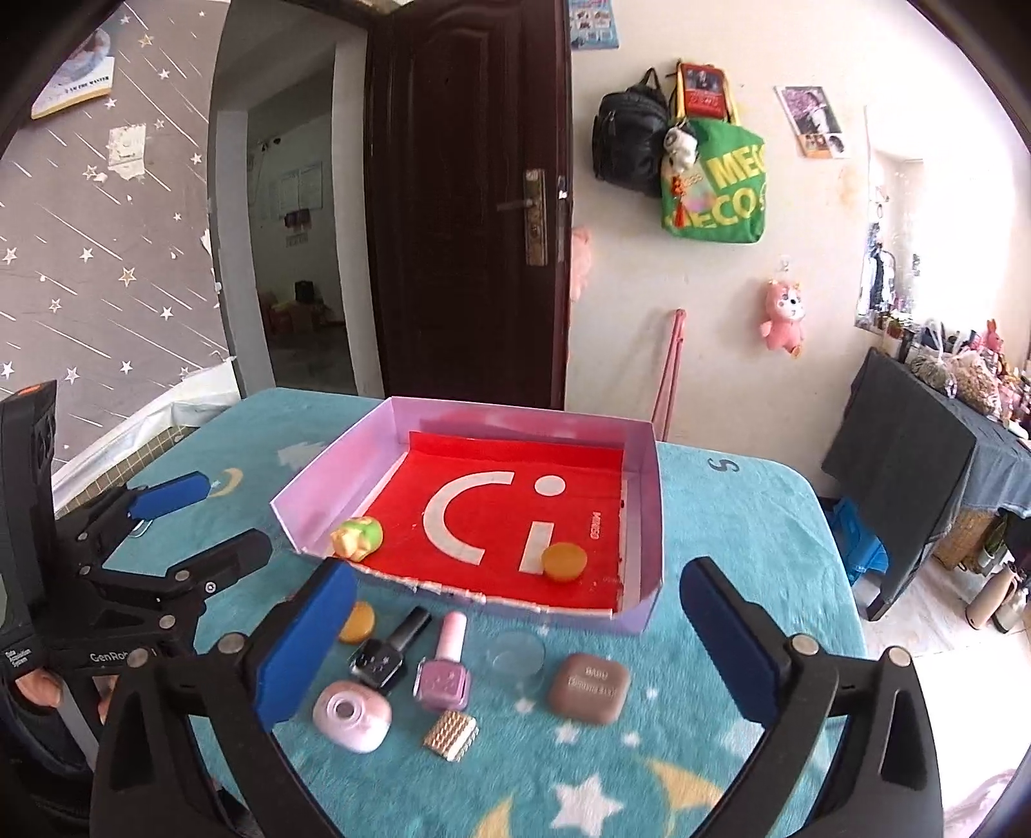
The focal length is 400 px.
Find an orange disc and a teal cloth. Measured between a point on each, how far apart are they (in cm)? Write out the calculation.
Orange disc: pixel (564, 559), depth: about 30.6 cm
Teal cloth: pixel (645, 775), depth: about 16.8 cm
Gap in the image plane: about 11.5 cm
Depth gap = 30.6 - 16.8 = 13.8 cm
Distance = sqrt(gap in the image plane^2 + depth gap^2) = sqrt(11.5^2 + 13.8^2) = 18.0 cm
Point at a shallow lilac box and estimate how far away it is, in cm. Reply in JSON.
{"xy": [341, 481], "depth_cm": 38.4}
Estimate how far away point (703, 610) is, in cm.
8.7
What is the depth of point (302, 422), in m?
0.56
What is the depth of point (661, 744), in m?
0.18
